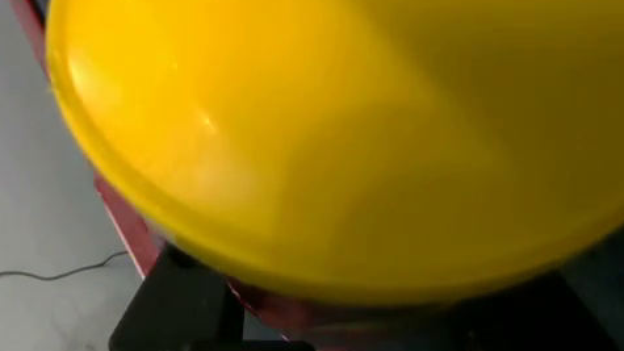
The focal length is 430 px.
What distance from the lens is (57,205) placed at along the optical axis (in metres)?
1.27

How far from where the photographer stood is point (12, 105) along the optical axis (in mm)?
1352

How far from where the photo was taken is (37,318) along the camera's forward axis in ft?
3.83

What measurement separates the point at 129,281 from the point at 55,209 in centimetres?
31.2

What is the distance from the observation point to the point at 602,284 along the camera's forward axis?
37.4 centimetres

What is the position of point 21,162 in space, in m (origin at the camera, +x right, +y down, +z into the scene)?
(-0.882, -0.040, 1.297)

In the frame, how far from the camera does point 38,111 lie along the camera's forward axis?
136.3cm

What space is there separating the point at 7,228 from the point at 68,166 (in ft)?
0.77

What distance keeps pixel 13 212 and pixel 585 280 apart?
1398 millimetres

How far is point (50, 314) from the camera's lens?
1175 mm

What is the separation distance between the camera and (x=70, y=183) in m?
1.30

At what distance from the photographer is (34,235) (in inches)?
48.55

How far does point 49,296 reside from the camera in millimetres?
1191

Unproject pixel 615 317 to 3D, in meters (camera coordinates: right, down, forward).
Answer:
(0.248, 0.116, 0.367)

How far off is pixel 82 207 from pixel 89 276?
0.684 ft

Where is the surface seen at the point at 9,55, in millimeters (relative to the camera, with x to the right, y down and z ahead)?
(-1010, -399, 1407)
